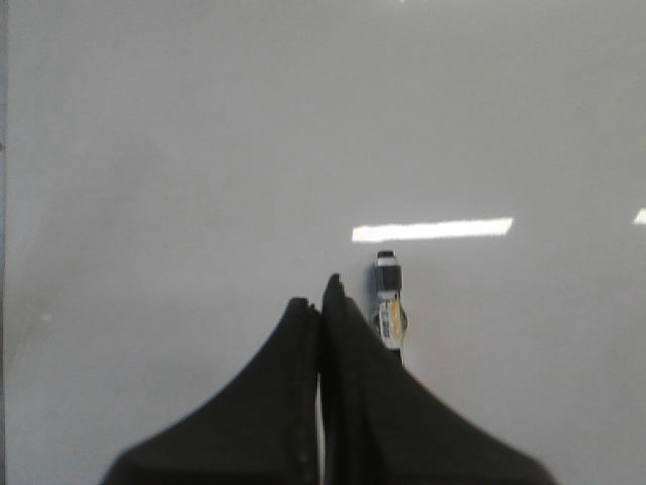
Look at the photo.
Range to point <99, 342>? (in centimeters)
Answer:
42.3 cm
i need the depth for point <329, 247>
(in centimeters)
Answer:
42.8 cm
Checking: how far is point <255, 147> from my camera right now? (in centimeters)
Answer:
43.6 cm
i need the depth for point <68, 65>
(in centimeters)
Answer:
44.5 cm
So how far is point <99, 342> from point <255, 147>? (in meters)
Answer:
0.213 m
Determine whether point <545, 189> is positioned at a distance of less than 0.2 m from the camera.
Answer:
No
